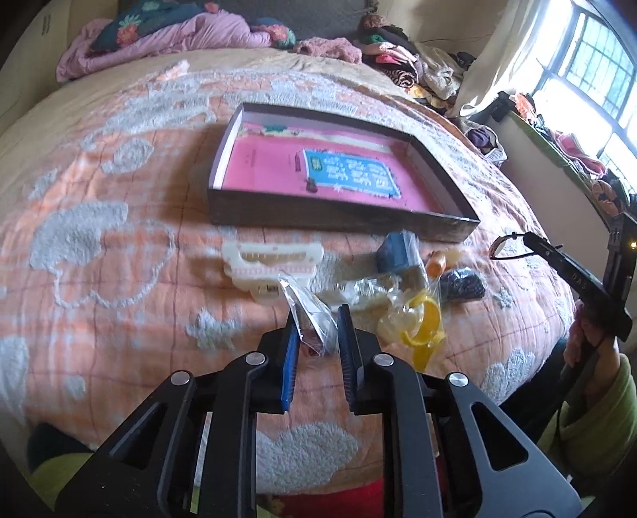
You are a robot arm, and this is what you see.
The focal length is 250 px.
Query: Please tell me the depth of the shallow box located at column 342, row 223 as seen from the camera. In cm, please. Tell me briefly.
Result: Looks like 22.5 cm.
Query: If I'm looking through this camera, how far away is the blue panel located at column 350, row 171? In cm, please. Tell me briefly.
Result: 30.0 cm, roughly.
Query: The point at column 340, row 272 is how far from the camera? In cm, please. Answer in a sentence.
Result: The point at column 340, row 272 sits about 21.3 cm away.
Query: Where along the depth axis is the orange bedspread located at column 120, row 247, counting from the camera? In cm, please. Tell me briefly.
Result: About 16.1 cm.
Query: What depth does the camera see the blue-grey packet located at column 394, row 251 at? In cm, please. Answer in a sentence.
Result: The depth is 19.9 cm.
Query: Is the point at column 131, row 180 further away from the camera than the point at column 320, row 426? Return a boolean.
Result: True
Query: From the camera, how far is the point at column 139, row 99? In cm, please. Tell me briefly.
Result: 35.4 cm.
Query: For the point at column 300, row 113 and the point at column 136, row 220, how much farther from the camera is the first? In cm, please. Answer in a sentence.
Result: The point at column 300, row 113 sits 16.0 cm further back.
